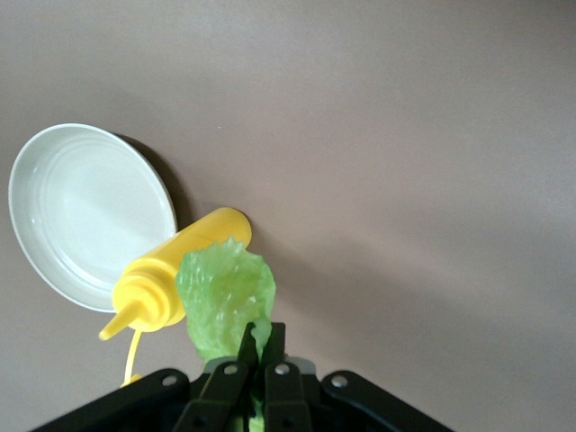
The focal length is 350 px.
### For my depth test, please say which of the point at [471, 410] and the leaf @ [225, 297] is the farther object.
The point at [471, 410].

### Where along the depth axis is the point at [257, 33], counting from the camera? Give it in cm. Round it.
29cm.

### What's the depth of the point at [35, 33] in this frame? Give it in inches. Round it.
13in.

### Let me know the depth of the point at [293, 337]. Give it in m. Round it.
0.36m.

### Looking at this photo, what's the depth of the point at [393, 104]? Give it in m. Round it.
0.28m.

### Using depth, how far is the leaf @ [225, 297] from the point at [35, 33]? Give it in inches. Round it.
14in.

